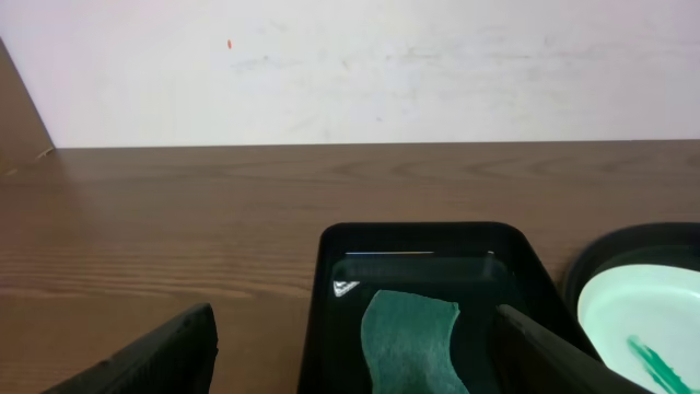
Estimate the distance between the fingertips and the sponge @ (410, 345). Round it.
Approximately 0.17 m.
